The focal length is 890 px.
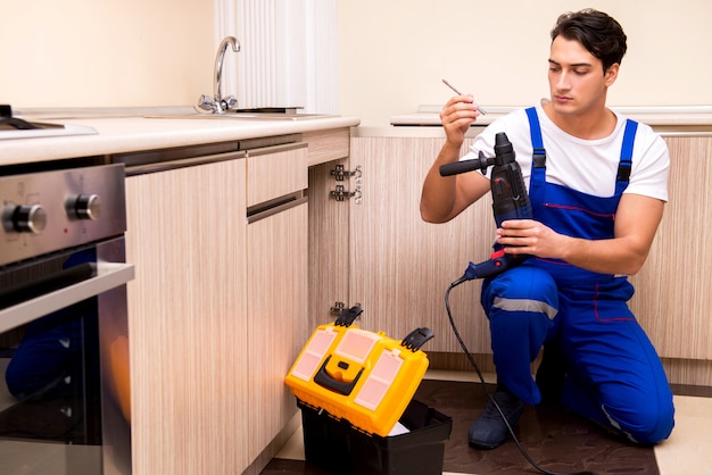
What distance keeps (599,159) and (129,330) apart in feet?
4.85

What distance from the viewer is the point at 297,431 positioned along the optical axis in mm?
2475

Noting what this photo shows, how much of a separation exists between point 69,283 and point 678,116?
204 centimetres

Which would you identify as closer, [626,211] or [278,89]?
[626,211]

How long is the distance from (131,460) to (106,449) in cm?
8

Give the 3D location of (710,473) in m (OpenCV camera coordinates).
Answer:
(0.87, 0.58, 2.21)

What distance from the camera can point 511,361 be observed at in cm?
238

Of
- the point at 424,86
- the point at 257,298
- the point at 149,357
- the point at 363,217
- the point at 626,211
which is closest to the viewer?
the point at 149,357

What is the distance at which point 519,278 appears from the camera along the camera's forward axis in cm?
236

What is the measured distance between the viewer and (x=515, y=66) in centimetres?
351

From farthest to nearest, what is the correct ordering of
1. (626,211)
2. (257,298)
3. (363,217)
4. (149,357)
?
(363,217) > (626,211) > (257,298) > (149,357)

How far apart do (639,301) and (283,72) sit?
1.41 metres

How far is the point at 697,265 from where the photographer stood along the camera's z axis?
2.74 metres

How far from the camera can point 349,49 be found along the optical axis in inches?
143

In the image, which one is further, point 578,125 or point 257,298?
point 578,125

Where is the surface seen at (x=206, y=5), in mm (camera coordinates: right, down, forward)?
(-523, -814, 3129)

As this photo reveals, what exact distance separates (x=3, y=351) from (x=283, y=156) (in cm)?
110

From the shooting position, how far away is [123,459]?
1.40 metres

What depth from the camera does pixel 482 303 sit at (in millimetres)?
2529

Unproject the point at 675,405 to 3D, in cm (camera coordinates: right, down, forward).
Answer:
(96, 51, 270)

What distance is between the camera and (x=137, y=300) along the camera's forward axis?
4.64 ft

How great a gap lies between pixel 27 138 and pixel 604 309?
174cm

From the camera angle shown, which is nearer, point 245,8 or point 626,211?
point 626,211
